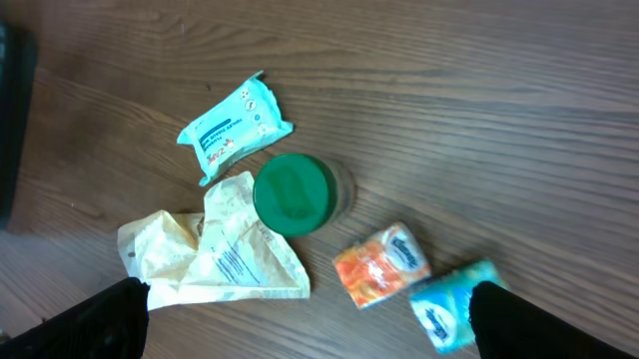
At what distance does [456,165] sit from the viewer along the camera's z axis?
28.9 centimetres

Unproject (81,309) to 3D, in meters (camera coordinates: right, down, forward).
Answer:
(-0.053, 0.030, 0.072)

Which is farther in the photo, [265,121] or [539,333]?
[265,121]

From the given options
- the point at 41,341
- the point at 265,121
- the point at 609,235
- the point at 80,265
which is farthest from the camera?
the point at 80,265

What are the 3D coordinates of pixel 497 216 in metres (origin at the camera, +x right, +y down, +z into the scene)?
(0.155, 0.033, 0.277)

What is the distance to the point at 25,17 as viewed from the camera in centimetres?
52.9

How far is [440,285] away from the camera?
265 millimetres

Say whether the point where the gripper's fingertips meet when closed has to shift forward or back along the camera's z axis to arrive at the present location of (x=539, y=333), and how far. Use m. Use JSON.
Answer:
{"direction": "back", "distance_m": 0.028}

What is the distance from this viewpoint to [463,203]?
0.940ft

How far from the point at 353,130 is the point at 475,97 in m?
0.113

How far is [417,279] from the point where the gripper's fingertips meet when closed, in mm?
208

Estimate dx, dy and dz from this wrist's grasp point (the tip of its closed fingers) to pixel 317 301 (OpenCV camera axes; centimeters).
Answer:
(0.1, 9.3, 24.0)

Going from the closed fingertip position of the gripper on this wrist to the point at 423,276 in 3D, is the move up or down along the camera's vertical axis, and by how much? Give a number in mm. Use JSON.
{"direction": "down", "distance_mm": 49}

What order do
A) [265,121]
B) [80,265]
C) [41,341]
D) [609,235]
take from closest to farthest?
[41,341] → [609,235] → [265,121] → [80,265]

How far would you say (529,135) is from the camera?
0.884ft

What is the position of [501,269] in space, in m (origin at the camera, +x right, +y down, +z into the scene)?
(0.158, 0.078, 0.275)

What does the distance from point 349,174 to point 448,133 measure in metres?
0.099

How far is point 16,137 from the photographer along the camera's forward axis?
1.710 feet

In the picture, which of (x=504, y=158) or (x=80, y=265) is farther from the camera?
(x=80, y=265)

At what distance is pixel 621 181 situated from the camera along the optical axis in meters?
0.247

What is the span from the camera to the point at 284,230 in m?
0.258

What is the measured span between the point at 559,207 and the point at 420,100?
0.477 feet

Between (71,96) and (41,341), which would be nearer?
(41,341)

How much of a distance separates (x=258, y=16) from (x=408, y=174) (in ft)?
0.806

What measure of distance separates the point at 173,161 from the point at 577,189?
42.0 centimetres

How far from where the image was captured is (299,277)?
1.069ft

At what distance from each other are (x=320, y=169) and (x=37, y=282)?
21.21 inches
